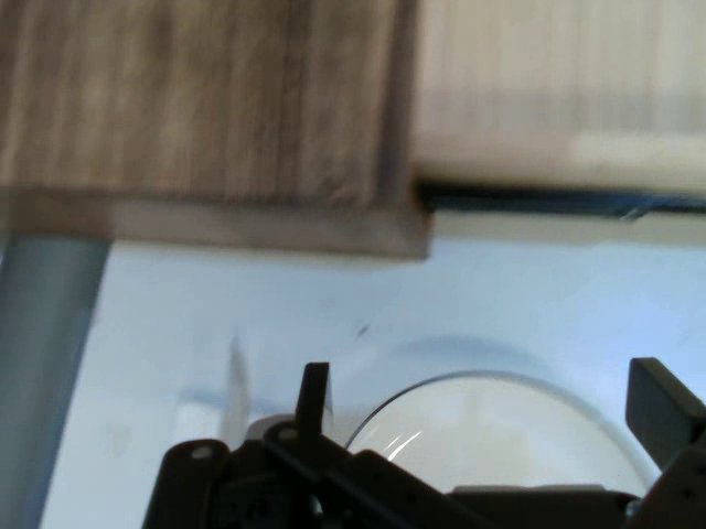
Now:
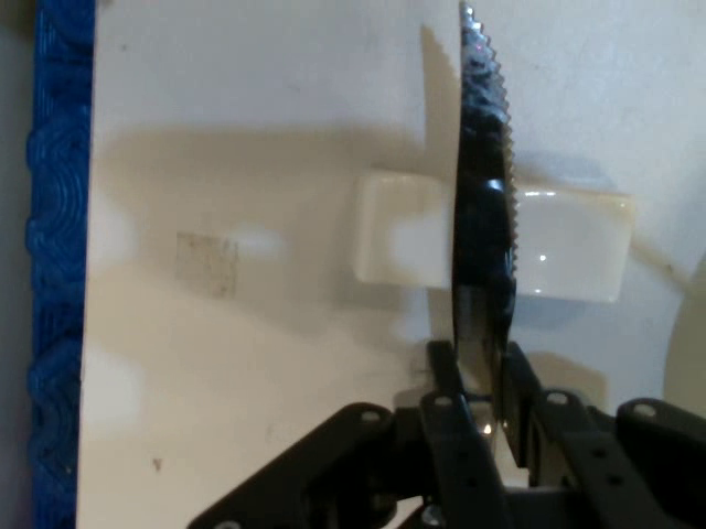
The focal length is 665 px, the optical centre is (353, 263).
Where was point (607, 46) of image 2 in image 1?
[291, 360]
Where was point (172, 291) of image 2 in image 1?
[93, 457]
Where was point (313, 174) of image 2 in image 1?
[164, 406]
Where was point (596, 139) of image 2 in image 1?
[285, 401]
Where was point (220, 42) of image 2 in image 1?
[135, 346]
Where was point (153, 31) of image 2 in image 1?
[110, 339]
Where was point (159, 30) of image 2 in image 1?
[112, 339]
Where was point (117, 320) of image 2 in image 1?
[66, 469]
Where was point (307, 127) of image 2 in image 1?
[164, 384]
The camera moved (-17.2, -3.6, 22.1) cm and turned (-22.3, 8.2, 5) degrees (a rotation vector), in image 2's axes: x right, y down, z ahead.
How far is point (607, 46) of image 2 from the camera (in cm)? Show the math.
Match in image 1: (291, 360)
Lens distortion: small
Corrected for the turn = (291, 360) rotated by (22.3, -8.2, -5) degrees = (187, 106)
Shift in x = 187 - 607 = -420 px
Pixels from centre = 187 - 353 = -166 px
Depth = (focal length * move right - pixels from centre * move ahead) / shift = (665 * (-17.2) - (-166) * 22.1) / (-420) = (-11438 - (-3668.6)) / (-420) = -7769.4 / (-420) = 18.5 cm
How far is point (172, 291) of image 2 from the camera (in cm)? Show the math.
Match in image 1: (93, 457)
Lens distortion: small
Corrected for the turn = (93, 457) rotated by (22.3, -8.2, -5) degrees = (-3, 223)
Shift in x = -3 - 172 = -175 px
Pixels from centre = -3 - 353 = -356 px
Depth = (focal length * move right - pixels from centre * move ahead) / shift = (665 * (-17.2) - (-356) * 22.1) / (-175) = (-11438 - (-7867.6)) / (-175) = -3570.4 / (-175) = 20.4 cm
